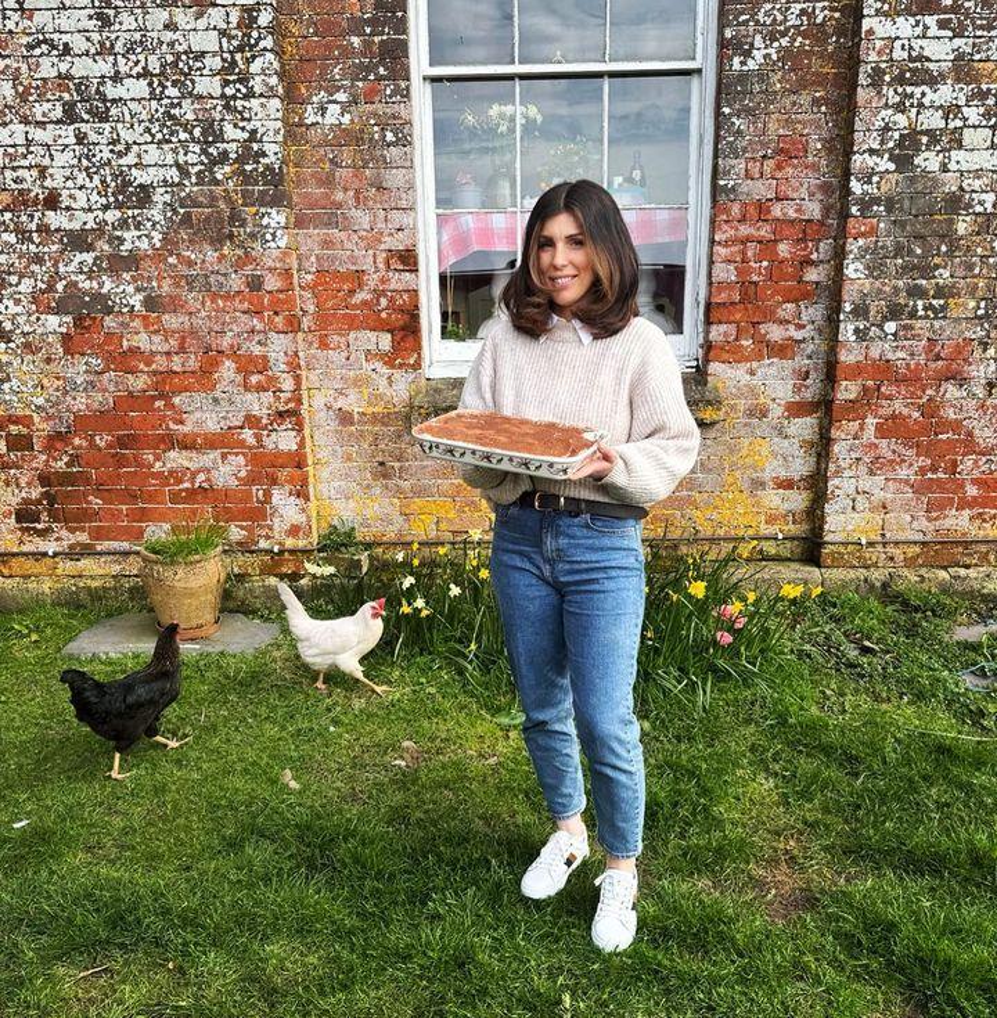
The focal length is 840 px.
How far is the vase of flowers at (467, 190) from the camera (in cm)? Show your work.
Opposite edges: (465, 171), (465, 209)
Real size ≈ 21.7 cm
Size in pixels = 209 - 171 = 38 px
Depth = focal length × real size / size in pixels = 840 × 21.7 / 38 = 479.7 cm
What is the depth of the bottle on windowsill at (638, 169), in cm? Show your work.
Opposite edges: (637, 150), (639, 187)
Real size ≈ 21.3 cm
Size in pixels = √((639 - 637)² + (187 - 150)²) = 37 px
Depth = focal length × real size / size in pixels = 840 × 21.3 / 37 = 483.6 cm
